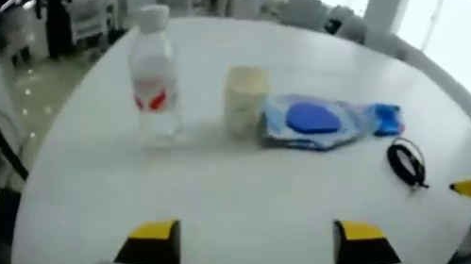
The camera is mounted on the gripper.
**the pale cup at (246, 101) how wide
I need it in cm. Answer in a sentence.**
The width across the pale cup at (246, 101) works out to 5.0 cm.

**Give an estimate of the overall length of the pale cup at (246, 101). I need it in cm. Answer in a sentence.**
Physically, the pale cup at (246, 101) is about 10.2 cm in length.

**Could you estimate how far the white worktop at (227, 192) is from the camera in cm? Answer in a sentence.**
Along the camera's viewing axis, the white worktop at (227, 192) is 22.1 cm out.

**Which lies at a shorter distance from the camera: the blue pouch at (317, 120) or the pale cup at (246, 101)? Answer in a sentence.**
Comparing the blue pouch at (317, 120) and the pale cup at (246, 101), the smaller distance from the camera belongs to the pale cup.

